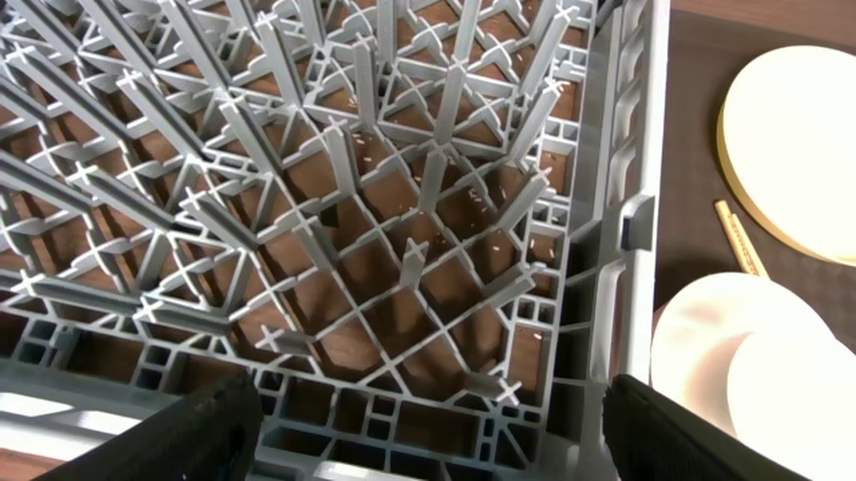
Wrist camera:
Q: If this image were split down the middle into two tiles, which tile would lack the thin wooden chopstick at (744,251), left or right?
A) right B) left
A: B
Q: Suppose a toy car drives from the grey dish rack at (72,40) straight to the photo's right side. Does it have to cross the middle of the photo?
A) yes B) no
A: A
